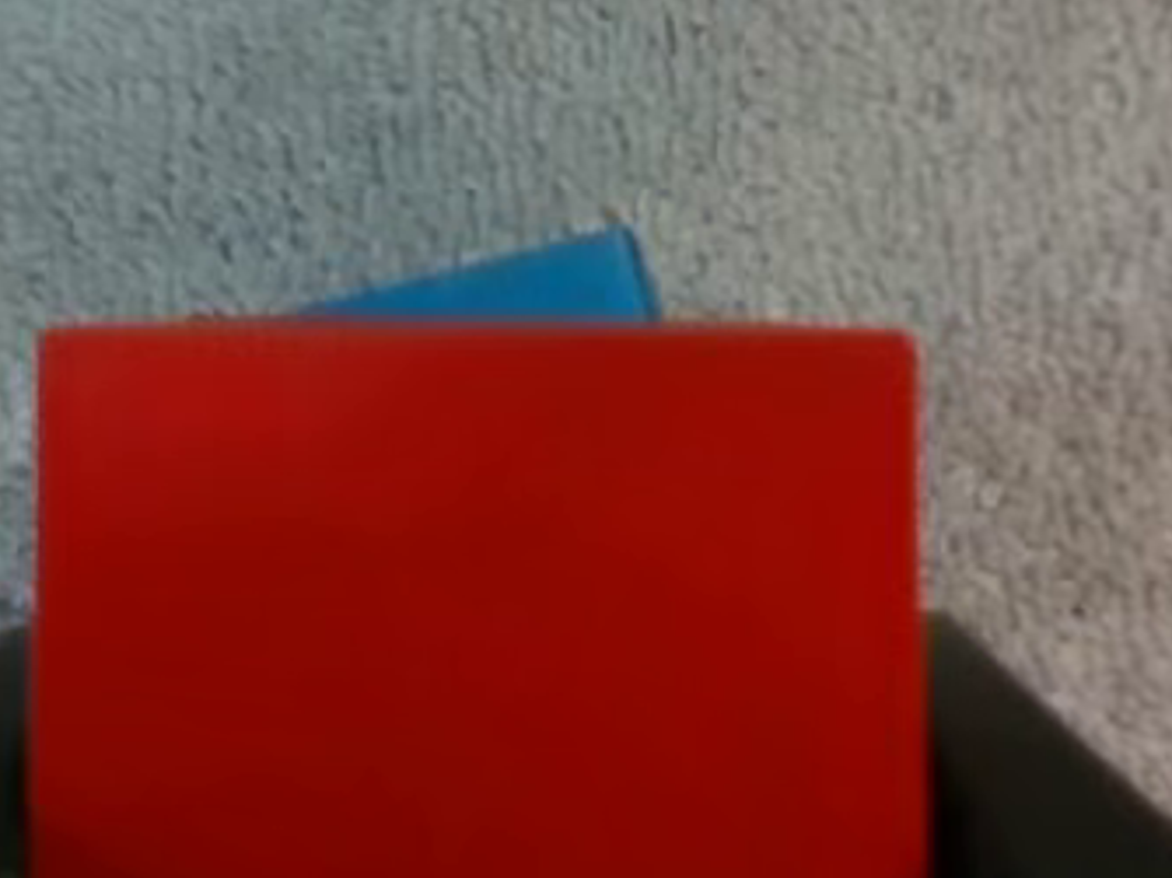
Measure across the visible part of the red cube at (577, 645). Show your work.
Physical size: about 3.8 cm
Opposite edges: (33, 645), (921, 645)
Size in pixels = 921 - 33 = 888 px
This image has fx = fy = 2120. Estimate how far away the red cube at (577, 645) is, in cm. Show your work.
Depth = focal length * physical size / size in pixels = 2120 * 3.8 / 888 = 9.1 cm
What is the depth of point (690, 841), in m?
0.090
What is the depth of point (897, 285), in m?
0.205
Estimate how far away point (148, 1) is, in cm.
20.8
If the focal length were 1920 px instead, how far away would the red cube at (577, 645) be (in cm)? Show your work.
Depth = focal length * physical size / size in pixels = 1920 * 3.8 / 888 = 8.2 cm
